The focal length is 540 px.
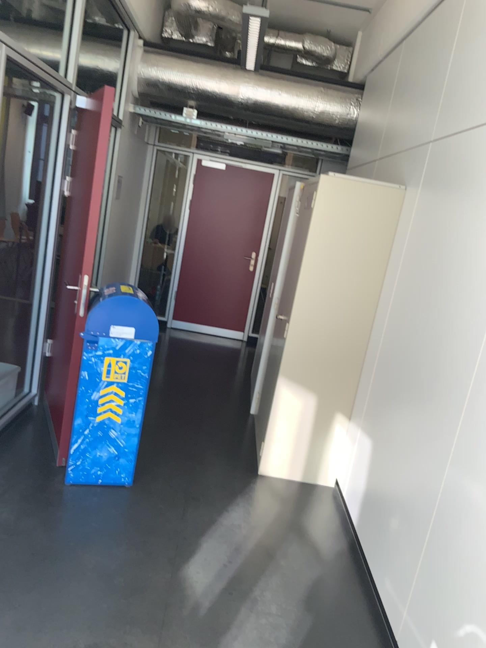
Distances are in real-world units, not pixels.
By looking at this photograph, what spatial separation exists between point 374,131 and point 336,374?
201 cm

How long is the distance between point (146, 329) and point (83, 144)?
3.49ft

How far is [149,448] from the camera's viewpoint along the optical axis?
3.58 meters

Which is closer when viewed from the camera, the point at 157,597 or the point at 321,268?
the point at 157,597

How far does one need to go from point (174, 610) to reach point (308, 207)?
9.13 feet

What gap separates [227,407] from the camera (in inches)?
179

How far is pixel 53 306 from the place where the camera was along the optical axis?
3377 mm

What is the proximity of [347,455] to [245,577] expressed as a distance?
108 cm

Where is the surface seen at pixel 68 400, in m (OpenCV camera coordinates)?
(-1.00, 0.44, 3.09)

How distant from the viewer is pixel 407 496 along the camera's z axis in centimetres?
229

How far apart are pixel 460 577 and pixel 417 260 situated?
1.48 metres

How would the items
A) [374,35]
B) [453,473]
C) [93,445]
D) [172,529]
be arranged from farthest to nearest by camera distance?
[374,35] → [93,445] → [172,529] → [453,473]

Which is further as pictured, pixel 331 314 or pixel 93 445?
pixel 331 314

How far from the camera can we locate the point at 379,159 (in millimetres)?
3920

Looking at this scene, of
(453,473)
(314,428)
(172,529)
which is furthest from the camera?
(314,428)

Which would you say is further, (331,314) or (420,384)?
(331,314)

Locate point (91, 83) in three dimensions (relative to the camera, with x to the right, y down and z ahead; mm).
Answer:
(-836, -1304, 2965)

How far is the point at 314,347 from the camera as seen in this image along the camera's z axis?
3328 millimetres

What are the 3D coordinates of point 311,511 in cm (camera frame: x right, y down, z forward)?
(39, 110, 316)

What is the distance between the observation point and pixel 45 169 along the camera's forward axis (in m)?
3.50

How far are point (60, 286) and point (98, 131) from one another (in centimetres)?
98

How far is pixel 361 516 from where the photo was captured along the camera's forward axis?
2.81 m

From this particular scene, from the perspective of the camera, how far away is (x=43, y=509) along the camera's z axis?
270 centimetres
